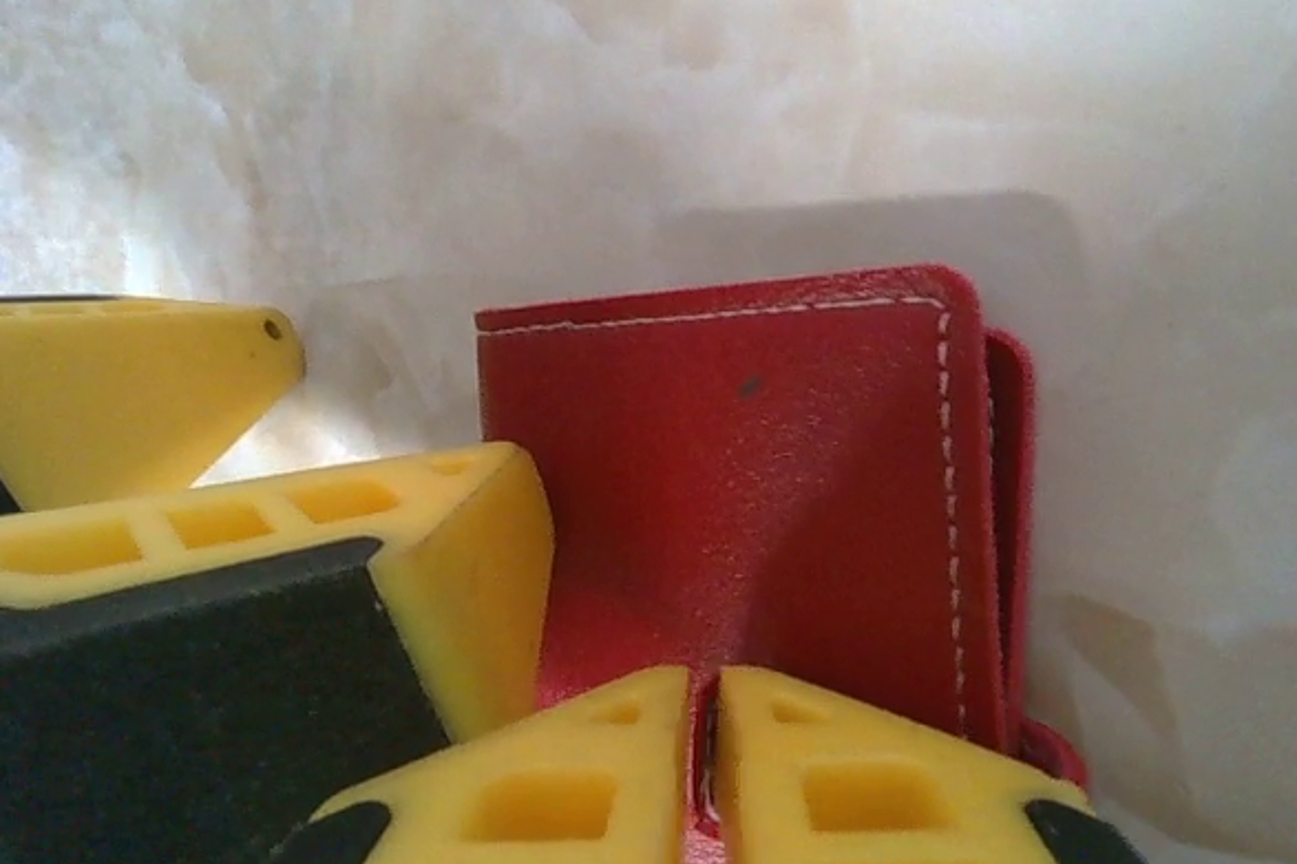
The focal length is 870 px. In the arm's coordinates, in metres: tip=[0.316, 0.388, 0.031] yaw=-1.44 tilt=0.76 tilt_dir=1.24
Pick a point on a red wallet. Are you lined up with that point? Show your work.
Red wallet: pixel (783, 460)
Where the gripper would land if lowered straight down: (813, 647)
Gap right in the picture ≈ 0.005 m, after correcting for the viewing angle (in raw pixels, the point is left of the landing spot)
Gap up in the picture ≈ 0.028 m
Picture right, in the arm's axes = (cos(yaw), sin(yaw)) = (cos(-1.44), sin(-1.44)) = (0.130, -0.991)
Picture up, in the arm's axes = (-sin(yaw), cos(yaw)) = (0.991, 0.130)
Move = gap right × picture right + gap up × picture up = 0.005 × (0.130, -0.991) + 0.028 × (0.991, 0.130) = (0.028, -0.001) m
New position = tip + move = (0.316, 0.388) + (0.028, -0.001) = (0.344, 0.387) m
Length of the move = √(0.028² + (-0.001)²) = 0.028 m
Lined up (within 0.02 m)? 0.028 ≥ 0.02, so no
